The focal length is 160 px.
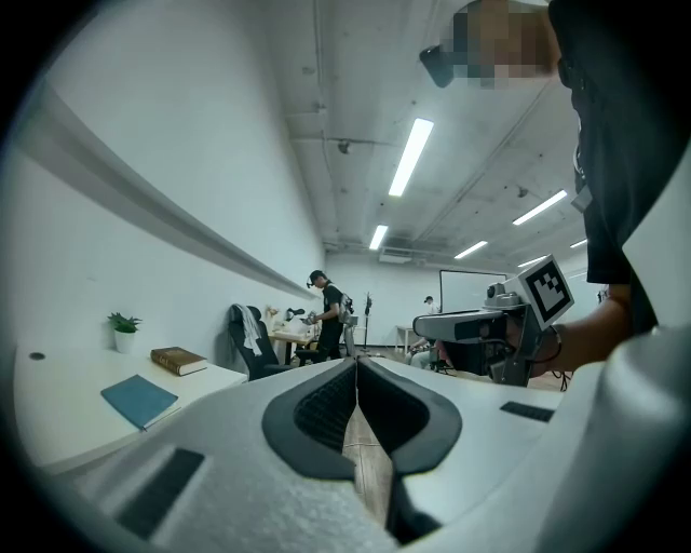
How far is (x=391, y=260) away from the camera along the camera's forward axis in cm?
513.7

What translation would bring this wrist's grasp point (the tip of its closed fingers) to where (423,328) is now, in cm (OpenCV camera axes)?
(7.9, 0.8, 6.9)

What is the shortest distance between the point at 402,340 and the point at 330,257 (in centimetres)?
353.3

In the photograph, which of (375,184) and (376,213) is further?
(376,213)

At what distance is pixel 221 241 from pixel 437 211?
3982 mm

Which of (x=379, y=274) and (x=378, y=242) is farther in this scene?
(x=379, y=274)

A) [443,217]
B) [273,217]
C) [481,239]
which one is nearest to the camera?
[273,217]

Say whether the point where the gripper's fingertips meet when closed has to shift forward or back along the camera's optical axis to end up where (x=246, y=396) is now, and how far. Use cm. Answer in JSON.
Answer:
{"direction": "back", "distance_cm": 5.5}

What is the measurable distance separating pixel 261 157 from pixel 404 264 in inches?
196.18

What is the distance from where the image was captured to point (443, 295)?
6.762ft

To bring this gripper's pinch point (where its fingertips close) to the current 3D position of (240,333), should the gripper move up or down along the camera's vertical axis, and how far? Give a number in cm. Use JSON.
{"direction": "down", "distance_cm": 40.8}

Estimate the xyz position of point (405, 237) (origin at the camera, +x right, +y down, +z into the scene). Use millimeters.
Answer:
(1645, -1197, 4639)

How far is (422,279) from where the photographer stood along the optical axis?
5.251 metres

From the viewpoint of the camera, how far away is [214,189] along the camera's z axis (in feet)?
2.531

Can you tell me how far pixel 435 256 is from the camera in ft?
16.900

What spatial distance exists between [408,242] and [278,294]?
415.8cm

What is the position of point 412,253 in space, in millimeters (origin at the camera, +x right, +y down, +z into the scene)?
(2001, -764, 4971)

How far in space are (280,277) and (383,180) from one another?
7.855 feet

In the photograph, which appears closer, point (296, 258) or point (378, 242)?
point (296, 258)

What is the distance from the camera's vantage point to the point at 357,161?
226.8 cm

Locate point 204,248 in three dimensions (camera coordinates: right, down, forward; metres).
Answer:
(-1.035, -0.202, 0.926)

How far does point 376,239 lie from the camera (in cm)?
384.5

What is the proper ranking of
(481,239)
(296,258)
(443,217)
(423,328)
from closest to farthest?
(423,328), (296,258), (443,217), (481,239)

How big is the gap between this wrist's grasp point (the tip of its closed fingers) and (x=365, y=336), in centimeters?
503.0

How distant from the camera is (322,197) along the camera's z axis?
9.764 ft

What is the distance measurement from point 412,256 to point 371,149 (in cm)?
362.1

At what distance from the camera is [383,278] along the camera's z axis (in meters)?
5.253
